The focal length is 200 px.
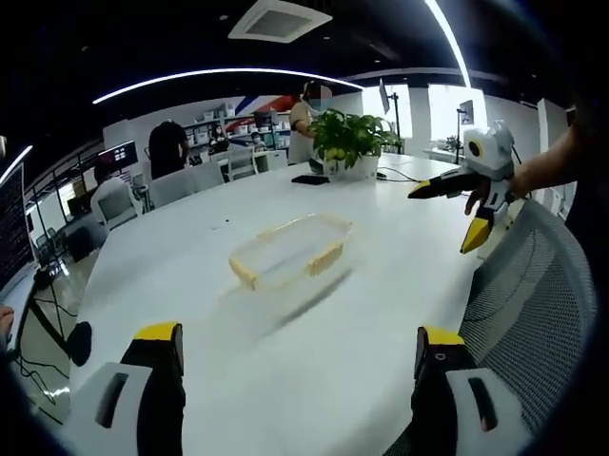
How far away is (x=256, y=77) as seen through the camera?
4407mm

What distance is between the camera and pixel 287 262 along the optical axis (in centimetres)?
35.2

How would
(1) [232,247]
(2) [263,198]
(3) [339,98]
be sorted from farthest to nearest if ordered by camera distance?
(3) [339,98] → (2) [263,198] → (1) [232,247]

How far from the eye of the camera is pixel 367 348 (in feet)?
0.629

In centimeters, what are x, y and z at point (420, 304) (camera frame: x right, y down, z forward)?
(16.3, 9.6, 23.1)

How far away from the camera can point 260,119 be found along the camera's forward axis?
4178 millimetres

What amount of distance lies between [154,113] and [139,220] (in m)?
5.595

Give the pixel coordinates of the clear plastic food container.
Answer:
(290,253)

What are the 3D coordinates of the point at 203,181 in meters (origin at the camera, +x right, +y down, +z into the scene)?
(-0.583, -0.314, 1.061)

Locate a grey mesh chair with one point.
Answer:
[533,285]

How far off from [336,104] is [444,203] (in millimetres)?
7177

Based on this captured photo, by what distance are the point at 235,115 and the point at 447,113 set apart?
6.225 m

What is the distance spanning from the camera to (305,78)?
16.158ft

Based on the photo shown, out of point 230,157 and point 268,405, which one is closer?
point 268,405

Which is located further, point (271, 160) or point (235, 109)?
point (235, 109)

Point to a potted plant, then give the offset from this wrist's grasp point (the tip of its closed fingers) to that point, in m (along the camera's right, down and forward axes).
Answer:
[353, 139], offset (0.211, -0.438, 0.605)

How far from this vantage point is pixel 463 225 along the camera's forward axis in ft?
1.320

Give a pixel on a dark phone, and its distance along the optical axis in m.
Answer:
(309, 179), 0.871 m

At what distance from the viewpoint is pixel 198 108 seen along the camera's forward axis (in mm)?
4512

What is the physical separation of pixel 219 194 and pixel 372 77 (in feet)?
21.423

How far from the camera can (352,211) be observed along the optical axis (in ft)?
1.747

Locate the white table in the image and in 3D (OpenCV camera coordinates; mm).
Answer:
[190, 238], at (-296, 10, 480)
